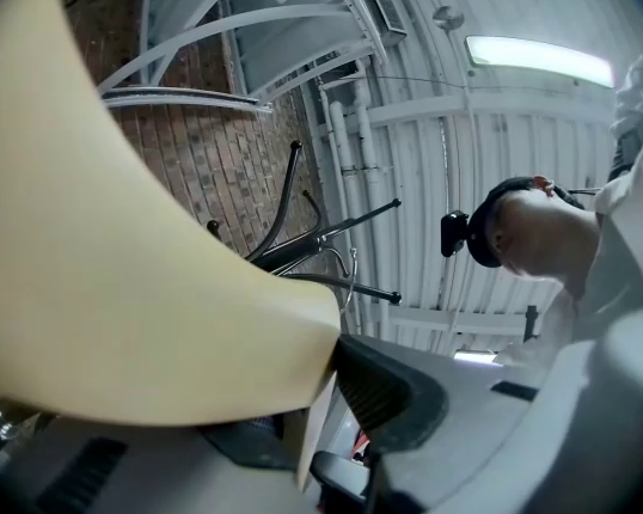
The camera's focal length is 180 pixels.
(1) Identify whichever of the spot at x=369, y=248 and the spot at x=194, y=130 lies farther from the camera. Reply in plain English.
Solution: From the camera's viewpoint, the farther of the spot at x=369, y=248 and the spot at x=194, y=130 is the spot at x=369, y=248.
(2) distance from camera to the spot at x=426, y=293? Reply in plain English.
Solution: The distance between the lens and the spot at x=426, y=293 is 1.80 meters.
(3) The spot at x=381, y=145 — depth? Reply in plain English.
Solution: The photo places the spot at x=381, y=145 at a depth of 1.36 meters.
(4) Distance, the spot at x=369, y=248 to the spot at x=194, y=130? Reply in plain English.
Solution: The spot at x=194, y=130 lies at a distance from the spot at x=369, y=248 of about 1.51 meters.
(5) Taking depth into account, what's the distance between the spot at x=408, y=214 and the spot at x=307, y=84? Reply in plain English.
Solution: The direct distance between the spot at x=408, y=214 and the spot at x=307, y=84 works out to 1.41 meters.
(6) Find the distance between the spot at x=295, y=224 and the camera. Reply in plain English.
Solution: Relative to the camera, the spot at x=295, y=224 sits at a depth of 1.13 meters.
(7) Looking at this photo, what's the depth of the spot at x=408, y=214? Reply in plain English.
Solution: The spot at x=408, y=214 sits 1.53 meters from the camera.
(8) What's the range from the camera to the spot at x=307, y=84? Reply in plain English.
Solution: From the lens, the spot at x=307, y=84 is about 1.09 meters away.
